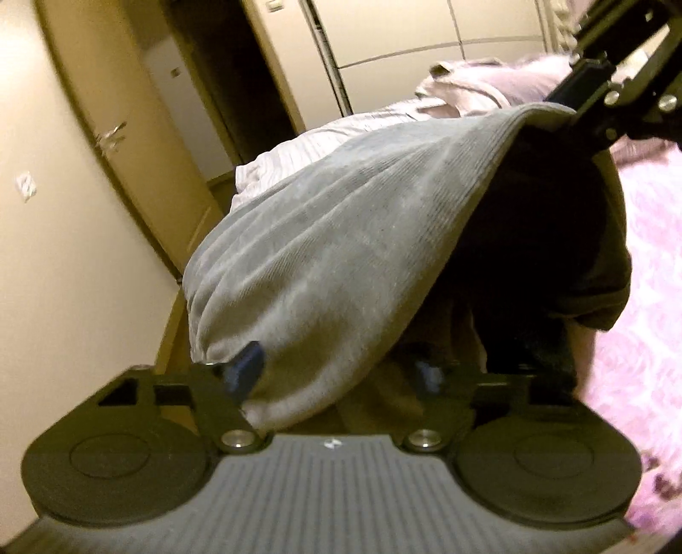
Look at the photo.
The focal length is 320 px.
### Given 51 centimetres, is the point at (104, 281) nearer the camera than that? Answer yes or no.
No

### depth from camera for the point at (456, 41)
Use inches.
Around 54 inches

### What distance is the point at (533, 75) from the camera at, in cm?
Around 49 centimetres

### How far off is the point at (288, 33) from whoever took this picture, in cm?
Around 117 centimetres

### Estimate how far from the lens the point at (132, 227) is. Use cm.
Around 124 centimetres

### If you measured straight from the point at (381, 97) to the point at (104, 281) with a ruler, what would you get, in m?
Around 1.63 metres

